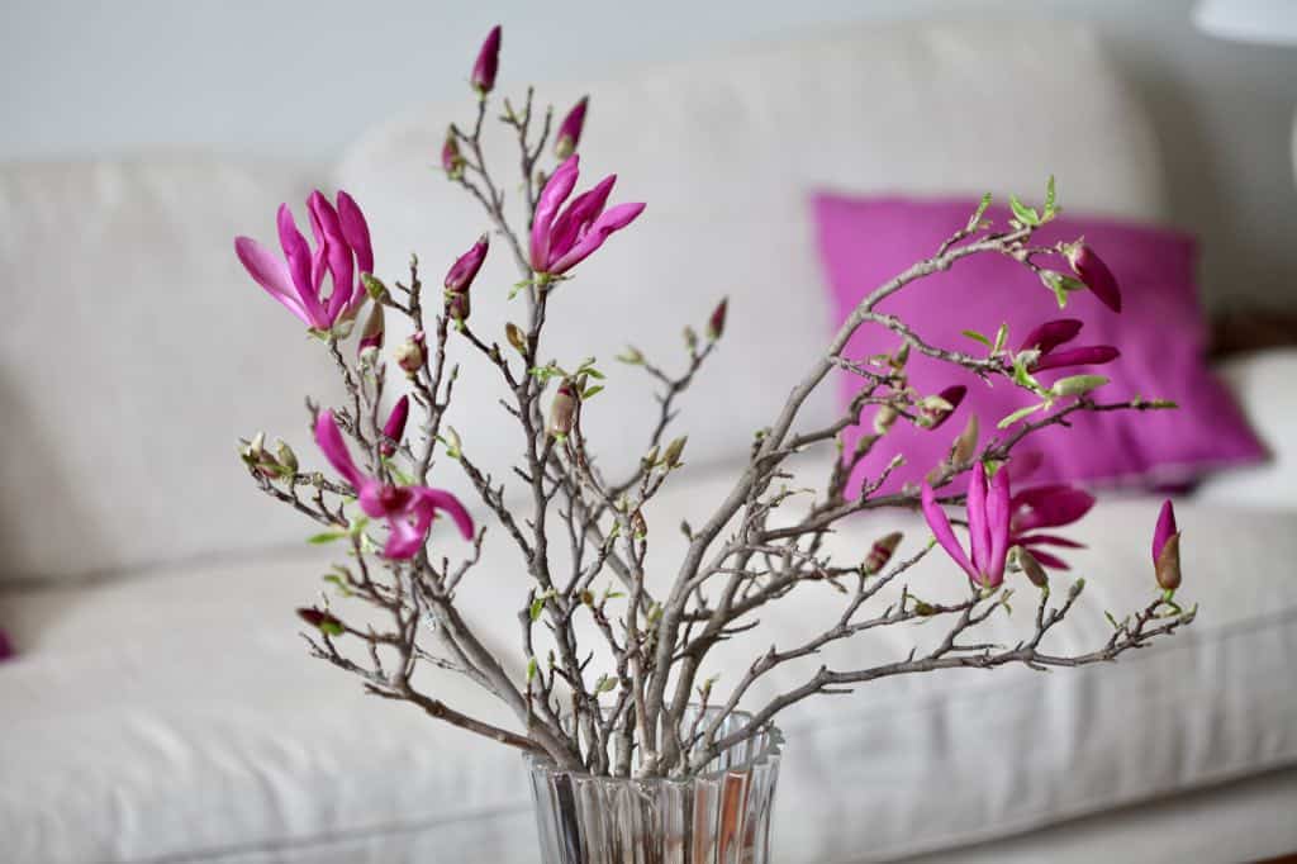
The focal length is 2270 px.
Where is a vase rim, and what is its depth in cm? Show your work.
Location: (722, 768)
Edges: (528, 768), (782, 748)
Size in the image = √((782 − 528)² + (768 − 748)²) = 255 px
True size ≈ 15.2 cm
Distance from the camera = focal length × true size ÷ size in the image = 2270 × 15.2 ÷ 255 = 135.3 cm
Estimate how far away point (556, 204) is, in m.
1.260
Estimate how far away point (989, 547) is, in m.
1.248
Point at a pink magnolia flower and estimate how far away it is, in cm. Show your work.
Location: (390, 497)
Edges: (316, 436), (471, 539)
Size in the image = √((471 − 316)² + (539 − 436)²) = 186 px
True size ≈ 9.5 cm
Distance from the camera = focal length × true size ÷ size in the image = 2270 × 9.5 ÷ 186 = 115.9 cm
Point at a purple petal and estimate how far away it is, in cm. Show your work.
Location: (300, 267)
Edges: (280, 204), (319, 328)
Size in the image = √((319 − 280)² + (328 − 204)²) = 130 px
True size ≈ 7.2 cm
Distance from the camera = focal length × true size ÷ size in the image = 2270 × 7.2 ÷ 130 = 125.7 cm
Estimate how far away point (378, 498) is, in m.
1.157
